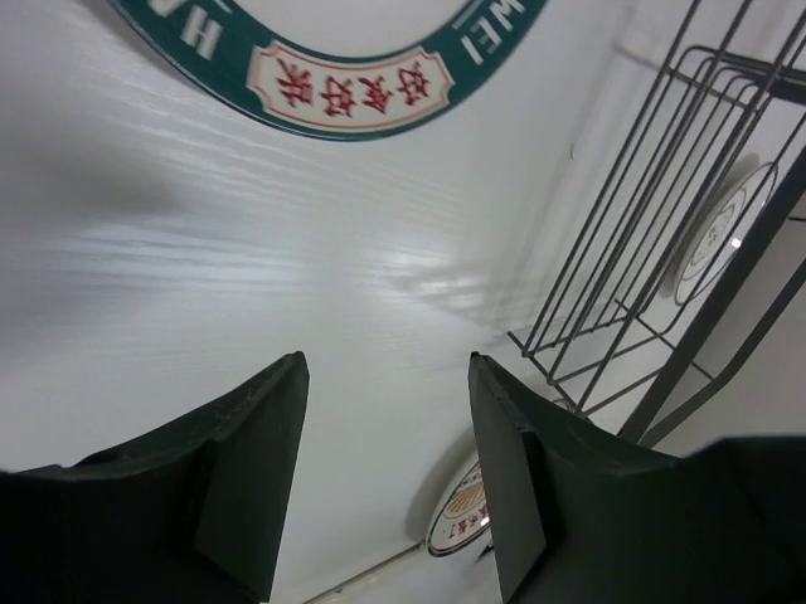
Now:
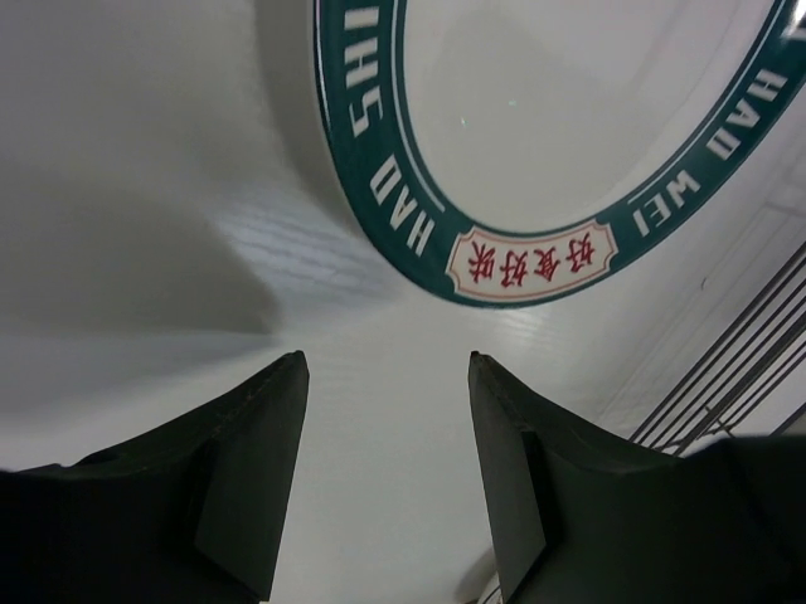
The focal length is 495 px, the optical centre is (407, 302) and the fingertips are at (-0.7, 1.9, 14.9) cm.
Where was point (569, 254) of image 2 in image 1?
[401, 86]
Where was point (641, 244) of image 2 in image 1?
[477, 74]
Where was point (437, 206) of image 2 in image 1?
[221, 8]
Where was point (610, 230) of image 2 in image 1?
[441, 60]
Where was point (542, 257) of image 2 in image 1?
[369, 87]
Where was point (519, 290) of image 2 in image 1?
[349, 121]
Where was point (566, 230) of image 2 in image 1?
[391, 58]
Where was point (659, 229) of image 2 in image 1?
[493, 57]
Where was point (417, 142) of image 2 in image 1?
out of view
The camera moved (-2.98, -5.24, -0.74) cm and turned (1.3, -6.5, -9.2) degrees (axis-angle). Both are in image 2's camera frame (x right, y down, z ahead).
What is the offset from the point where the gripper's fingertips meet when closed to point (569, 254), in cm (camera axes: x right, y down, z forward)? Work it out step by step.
Same point in image 1: (401, 86)
Lens distortion: small
Corrected for the turn = (401, 86) rotated by (-1.3, 6.5, 9.2) degrees = (491, 104)
Shift in y = 104 - 254 = -150 px
Pixels from centre = 104 - 302 = -198 px
Depth = (focal length * move down - pixels from centre * move ahead) / shift = (495 * (-5.24) - (-198) * (-0.74)) / (-150) = (-2593.8 - 146.52) / (-150) = -2740.32 / (-150) = 18.3 cm
Right of the camera = (x - centre x) * depth / focal length = (569 - 407) * 18.3 / 495 = 6.0 cm
Down from the camera = (y - centre y) * depth / focal length = (254 - 302) * 18.3 / 495 = -1.8 cm
Offset = (right, down, depth) - fingertips = (6.0, -1.8, 18.3) - (-0.7, 1.9, 14.9) = (6.7, -3.7, 3.4) cm
Would closing now pinch that exact spot? no
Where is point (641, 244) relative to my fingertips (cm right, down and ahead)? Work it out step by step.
Same point in image 1: (477, 74)
Lens distortion: small
Corrected for the turn = (477, 74) rotated by (-1.3, 6.5, 9.2) degrees = (570, 100)
Shift in y = 100 - 244 = -144 px
Pixels from centre = 100 - 302 = -202 px
Depth = (focal length * move down - pixels from centre * move ahead) / shift = (495 * (-5.24) - (-202) * (-0.74)) / (-144) = (-2593.8 - 149.48) / (-144) = -2743.28 / (-144) = 19.1 cm
Right of the camera = (x - centre x) * depth / focal length = (641 - 407) * 19.1 / 495 = 9.0 cm
Down from the camera = (y - centre y) * depth / focal length = (244 - 302) * 19.1 / 495 = -2.2 cm
Offset = (right, down, depth) - fingertips = (9.0, -2.2, 19.1) - (-0.7, 1.9, 14.9) = (9.7, -4.1, 4.2) cm
Would closing now pinch that exact spot? no
